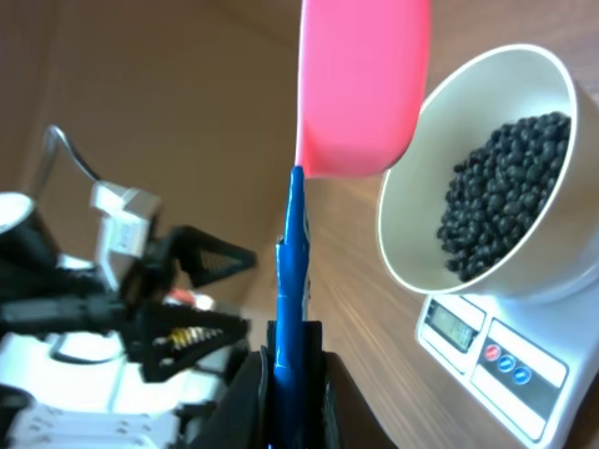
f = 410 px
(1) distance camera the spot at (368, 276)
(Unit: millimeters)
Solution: approx. 528 mm
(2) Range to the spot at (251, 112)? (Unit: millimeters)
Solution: approx. 979 mm
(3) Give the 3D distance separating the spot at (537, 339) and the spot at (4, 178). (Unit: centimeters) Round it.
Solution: approx. 111 cm
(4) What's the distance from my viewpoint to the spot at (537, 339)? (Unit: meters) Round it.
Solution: approx. 0.26 m
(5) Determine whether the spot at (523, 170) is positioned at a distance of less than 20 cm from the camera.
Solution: no
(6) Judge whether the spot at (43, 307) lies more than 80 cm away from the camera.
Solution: no
